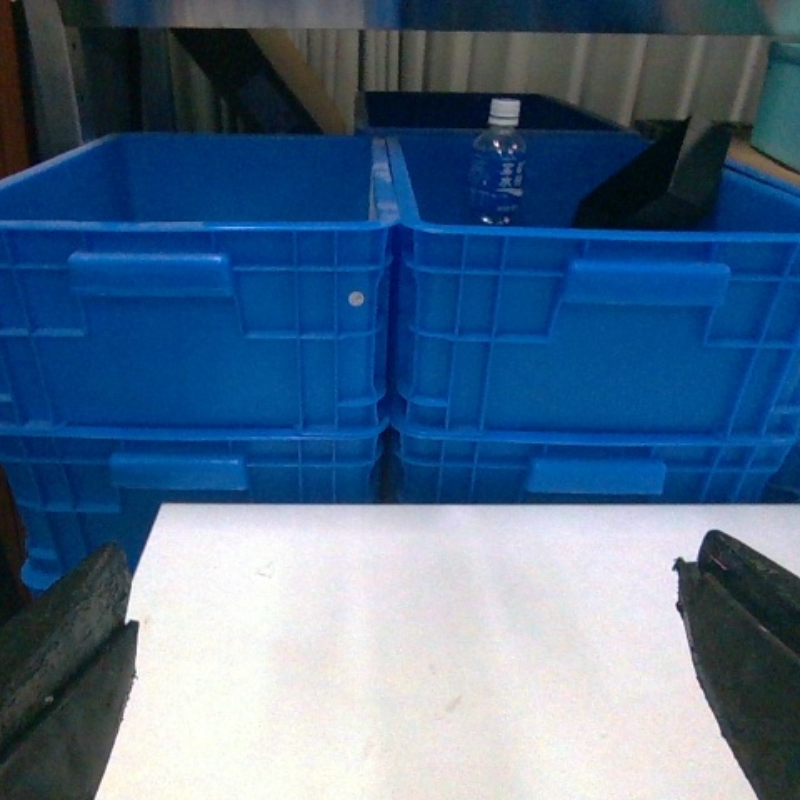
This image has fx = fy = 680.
<question>Check: the blue crate seen at (147, 279) lies to the left of the end effector? (yes/no)</question>
<answer>Yes.</answer>
<question>How far in the gripper's pointing direction does the blue crate seen at (147, 279) lie beyond the fingertips (centimeters)?</question>
<answer>33.5 centimetres.</answer>
